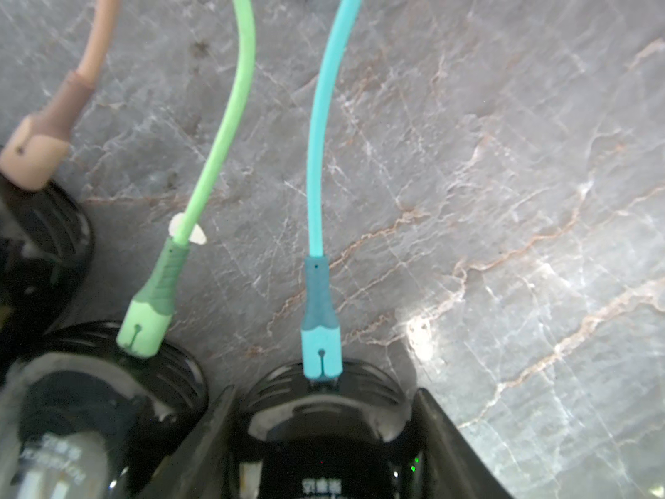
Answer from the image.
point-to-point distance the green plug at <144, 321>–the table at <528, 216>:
11.7 cm.
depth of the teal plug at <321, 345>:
7.7 cm.
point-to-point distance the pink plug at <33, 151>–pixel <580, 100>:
15.1 cm.
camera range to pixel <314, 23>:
7.8 cm.
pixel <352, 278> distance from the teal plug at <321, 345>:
2.2 cm.
